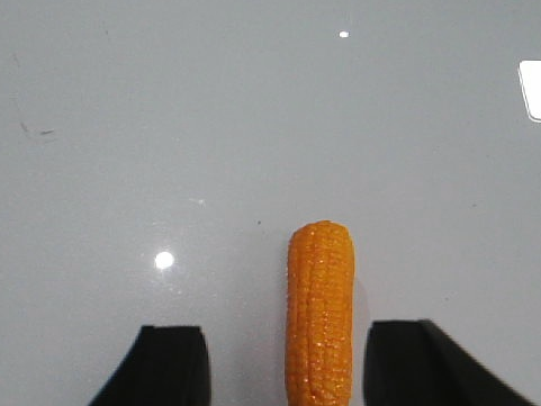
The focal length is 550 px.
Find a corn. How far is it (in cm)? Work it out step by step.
Location: (317, 362)
Edge pixels: (286, 332), (352, 333)
Size in the image = √((352 - 286)² + (333 - 332)²) = 66 px
Real size ≈ 3.8 cm
Depth = focal length × real size / size in the image = 550 × 3.8 / 66 = 31.7 cm
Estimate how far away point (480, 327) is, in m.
0.361
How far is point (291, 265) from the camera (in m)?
0.351
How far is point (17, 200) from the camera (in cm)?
42.4
